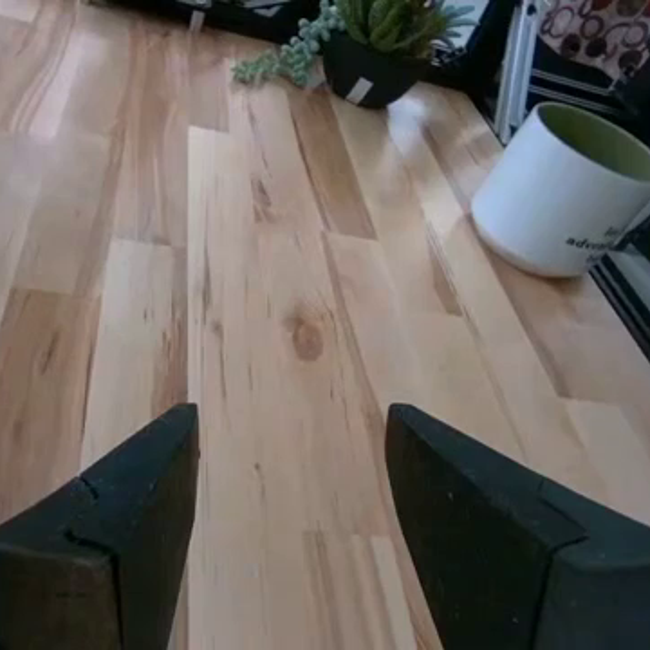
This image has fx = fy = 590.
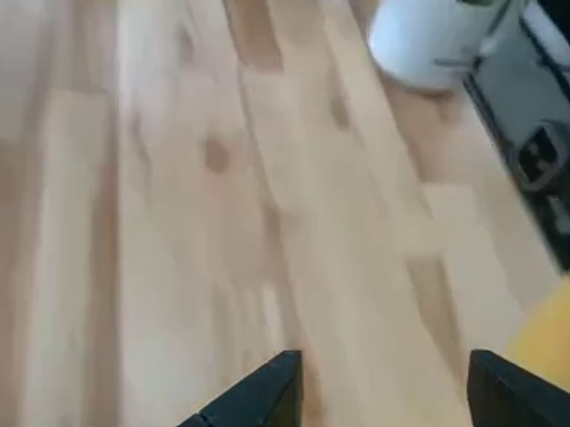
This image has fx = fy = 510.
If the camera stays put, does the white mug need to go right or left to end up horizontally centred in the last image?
Left.
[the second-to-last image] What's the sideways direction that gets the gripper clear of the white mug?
Left.
